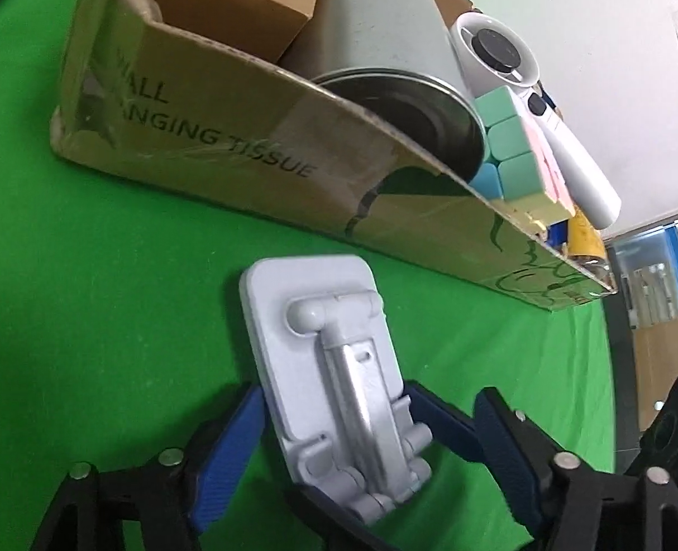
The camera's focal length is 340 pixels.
Depth to the surface at [242, 444], please. Round it.
Answer:
In this image, the depth of the surface at [242, 444] is roughly 9 cm.
Quick one: depth of the surface at [298, 463]? Round it.
Answer:
The surface at [298, 463] sits 11 cm from the camera.
If I'm looking through this camera, how far away is the green desk at pixel [88, 301]? Round it.
Answer:
The camera is separated from the green desk at pixel [88, 301] by 10 cm.
How far from the camera would you say the grey folding stand at pixel [334, 384] is? Round it.
Answer:
The grey folding stand at pixel [334, 384] is at a depth of 12 cm.
What is the distance between the camera and the cardboard box at pixel [256, 173]? Round it.
Answer:
From the look of it, the cardboard box at pixel [256, 173] is 12 cm from the camera.
Depth reading at the surface at [194, 293]? Round it.
Answer:
The surface at [194, 293] appears at a camera distance of 12 cm.
Estimate the distance between the camera and the surface at [615, 142]. Round it.
Answer:
The surface at [615, 142] is at a depth of 103 cm.
In terms of distance to the camera, which is greater: the surface at [86, 257] or the surface at [535, 406]?
Answer:
In this photo, of the surface at [86, 257] and the surface at [535, 406], the more distant one is the surface at [535, 406].
